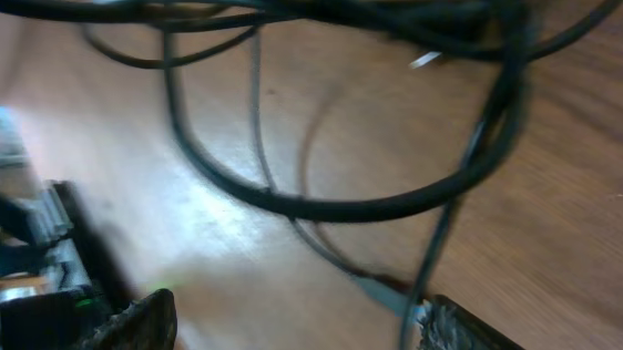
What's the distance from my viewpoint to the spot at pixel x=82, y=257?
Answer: approx. 367 mm
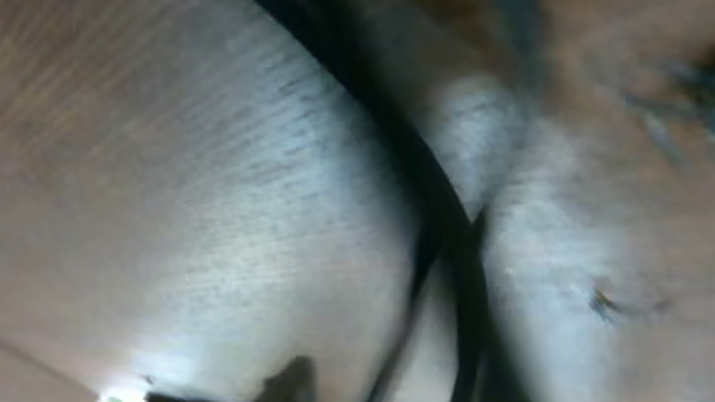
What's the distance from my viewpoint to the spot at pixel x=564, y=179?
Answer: approx. 82 mm
